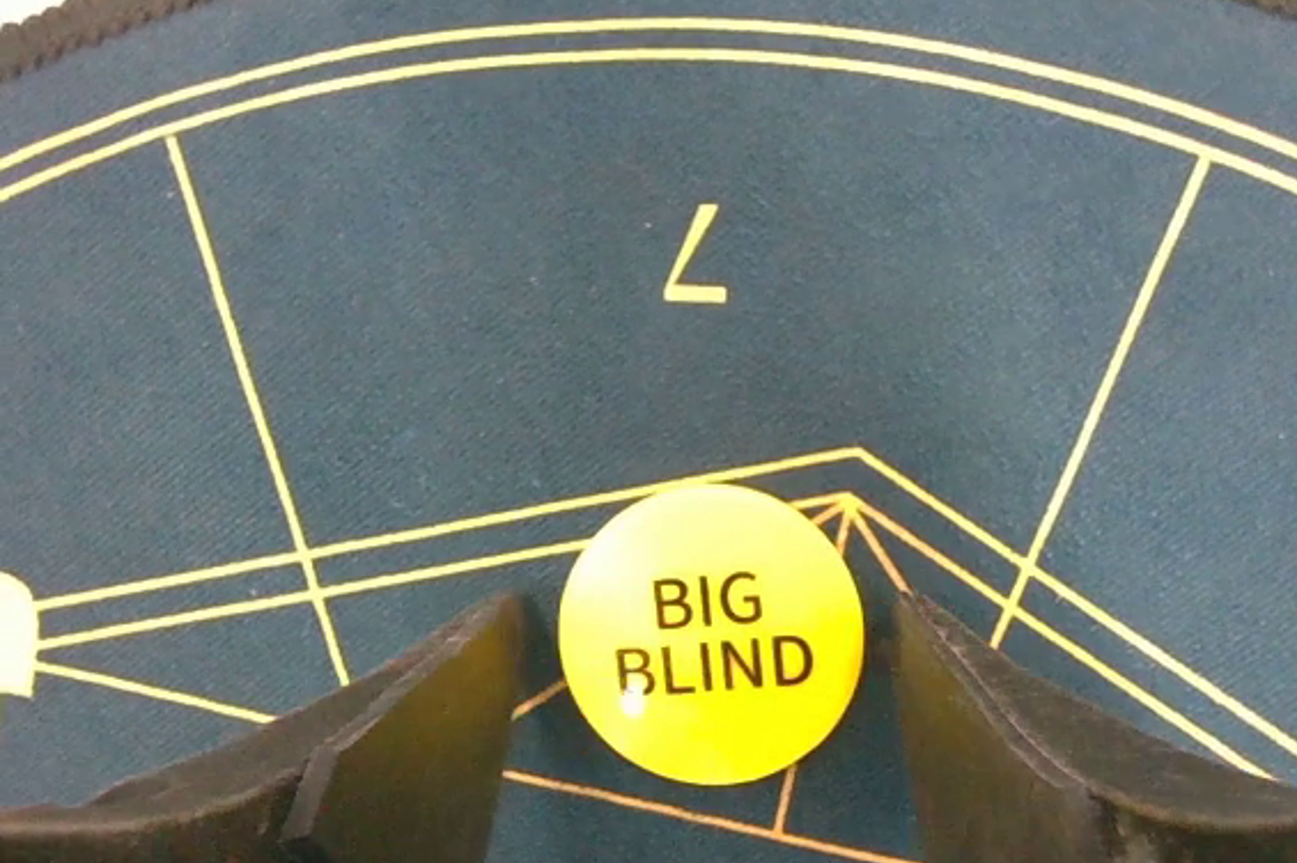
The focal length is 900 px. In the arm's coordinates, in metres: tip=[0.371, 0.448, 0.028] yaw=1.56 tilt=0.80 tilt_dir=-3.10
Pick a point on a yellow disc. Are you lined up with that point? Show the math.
Yellow disc: pixel (712, 607)
Going straight down, the gripper lands at: (706, 617)
Gap right in the picture ≈ 0.002 m
Gap up in the picture ≈ 0.001 m
Picture right, in the arm's axes = (cos(yaw), sin(yaw)) = (cos(1.56), sin(1.56)) = (0.011, 1.000)
Picture up, in the arm's axes = (-sin(yaw), cos(yaw)) = (-1.000, 0.011)
Move = gap right × picture right + gap up × picture up = 0.002 × (0.011, 1.000) + 0.001 × (-1.000, 0.011) = (-0.001, 0.002) m
New position = tip + move = (0.371, 0.448) + (-0.001, 0.002) = (0.370, 0.450) m
Length of the move = √((-0.001)² + 0.002²) = 0.002 m
Lined up (within 0.02 m)? 0.002 < 0.02, so yes
